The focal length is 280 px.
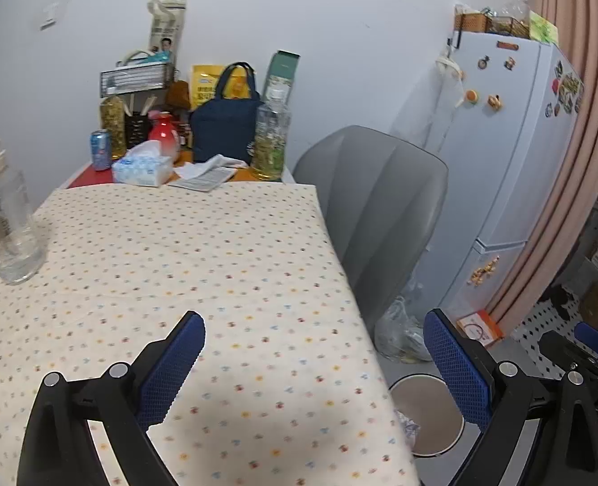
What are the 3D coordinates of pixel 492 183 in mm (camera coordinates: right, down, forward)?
(728, -220, 836)

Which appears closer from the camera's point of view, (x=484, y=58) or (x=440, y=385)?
(x=440, y=385)

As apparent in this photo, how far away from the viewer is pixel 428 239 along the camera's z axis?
582 mm

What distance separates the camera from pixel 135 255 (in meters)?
0.390

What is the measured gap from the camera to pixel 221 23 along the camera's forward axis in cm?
73.1

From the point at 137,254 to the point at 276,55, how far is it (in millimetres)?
801

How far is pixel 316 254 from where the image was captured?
0.469 meters

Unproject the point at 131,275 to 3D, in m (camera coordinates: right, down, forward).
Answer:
(-0.252, 0.050, 0.356)

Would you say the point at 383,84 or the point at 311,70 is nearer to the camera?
the point at 311,70

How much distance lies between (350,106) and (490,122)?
0.581m

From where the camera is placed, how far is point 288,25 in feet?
2.578

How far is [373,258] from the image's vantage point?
29.32 inches

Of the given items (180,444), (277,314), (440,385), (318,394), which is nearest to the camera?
(180,444)

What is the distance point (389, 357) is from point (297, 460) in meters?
1.045

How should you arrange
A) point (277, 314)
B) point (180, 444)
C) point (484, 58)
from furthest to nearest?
point (484, 58), point (277, 314), point (180, 444)

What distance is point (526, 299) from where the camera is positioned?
103.9cm

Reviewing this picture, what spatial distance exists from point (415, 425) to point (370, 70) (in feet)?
4.337

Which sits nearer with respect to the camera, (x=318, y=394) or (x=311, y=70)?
(x=318, y=394)

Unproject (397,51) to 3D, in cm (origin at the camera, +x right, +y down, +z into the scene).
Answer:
(40.9, -80.8, 90.3)

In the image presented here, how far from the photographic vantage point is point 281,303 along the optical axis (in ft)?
1.214

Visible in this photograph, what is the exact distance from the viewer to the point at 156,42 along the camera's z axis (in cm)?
66.0

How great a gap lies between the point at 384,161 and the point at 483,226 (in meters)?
0.531

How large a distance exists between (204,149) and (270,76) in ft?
1.305
